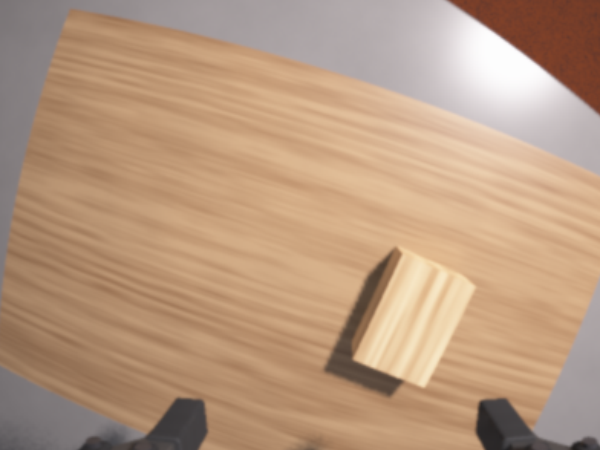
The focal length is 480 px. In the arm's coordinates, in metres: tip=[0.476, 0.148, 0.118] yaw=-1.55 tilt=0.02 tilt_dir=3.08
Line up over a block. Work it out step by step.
Block: at (410, 317)
Where the gripper would land: (341, 320)
Offset right in the picture ≈ 0.033 m
Offset up in the picture ≈ 0.009 m
Picture right, in the arm's axes = (cos(yaw), sin(yaw)) = (cos(-1.55), sin(-1.55)) = (0.021, -1.000)
Picture up, in the arm's axes = (-sin(yaw), cos(yaw)) = (1.000, 0.021)
Move = offset right × picture right + offset up × picture up = 0.033 × (0.021, -1.000) + 0.009 × (1.000, 0.021) = (0.010, -0.033) m
Goal = tip + move = (0.476, 0.148) + (0.010, -0.033) = (0.486, 0.115) m
Length of the move = √(0.010² + (-0.033)²) = 0.034 m
Lined up already (within 0.02 m)? 0.034 ≥ 0.02, so no
